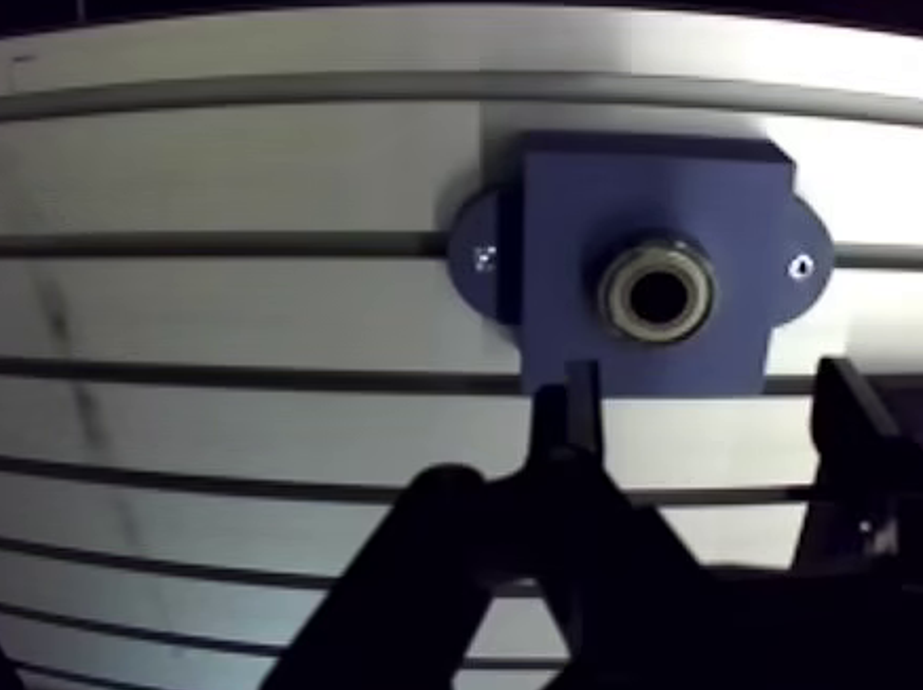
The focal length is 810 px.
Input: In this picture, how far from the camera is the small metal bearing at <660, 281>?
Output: 224 millimeters.
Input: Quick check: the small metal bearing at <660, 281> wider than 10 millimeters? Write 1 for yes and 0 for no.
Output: 1
